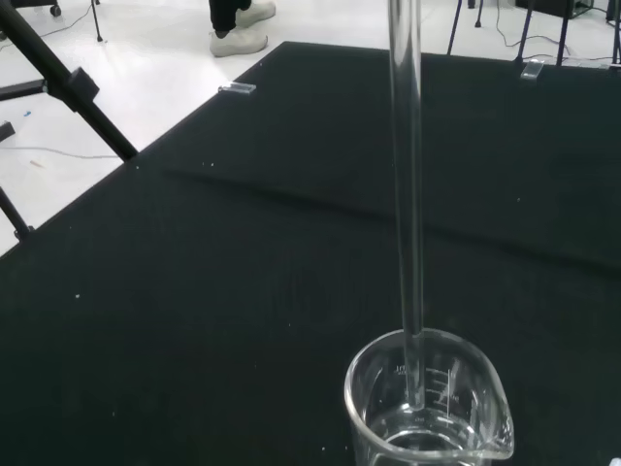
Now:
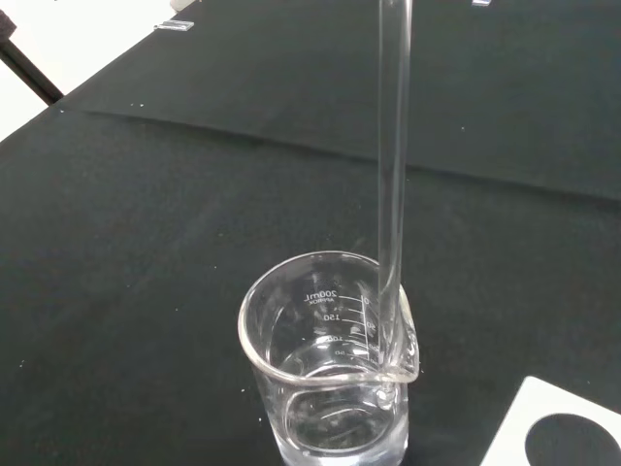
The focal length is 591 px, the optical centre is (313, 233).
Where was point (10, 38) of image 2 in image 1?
[93, 100]
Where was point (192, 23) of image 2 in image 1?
[254, 86]
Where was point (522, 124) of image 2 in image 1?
[575, 200]
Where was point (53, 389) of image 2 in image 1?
[145, 437]
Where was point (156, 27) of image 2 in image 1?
[220, 89]
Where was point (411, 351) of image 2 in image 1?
[506, 429]
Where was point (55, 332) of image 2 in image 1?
[143, 382]
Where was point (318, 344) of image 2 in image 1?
[403, 410]
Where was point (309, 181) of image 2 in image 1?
[373, 245]
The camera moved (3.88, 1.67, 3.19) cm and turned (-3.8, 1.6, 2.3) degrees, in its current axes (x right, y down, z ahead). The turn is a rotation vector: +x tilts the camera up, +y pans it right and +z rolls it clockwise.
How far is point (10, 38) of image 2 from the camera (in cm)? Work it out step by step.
In image 1: (93, 100)
Lens distortion: small
With the camera's turn undone = (93, 100) rotated by (3.8, -1.6, -2.3) degrees = (64, 66)
Shift in x = 64 − 10 = 54 px
Pixels from centre = 64 − 313 = -249 px
Depth = (focal length × move right − pixels from centre × move ahead) / shift = (591 × 3.88 − (-249) × 3.19) / 54 = (2293.08 − (-794.31)) / 54 = 3087.39 / 54 = 57.2 cm
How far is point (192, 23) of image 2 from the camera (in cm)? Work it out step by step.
In image 1: (254, 86)
Lens distortion: small
With the camera's turn undone = (254, 86) rotated by (3.8, -1.6, -2.3) degrees = (229, 46)
Shift in x = 229 − 192 = 37 px
Pixels from centre = 229 − 313 = -84 px
Depth = (focal length × move right − pixels from centre × move ahead) / shift = (591 × 3.88 − (-84) × 3.19) / 37 = (2293.08 − (-267.96)) / 37 = 2561.04 / 37 = 69.2 cm
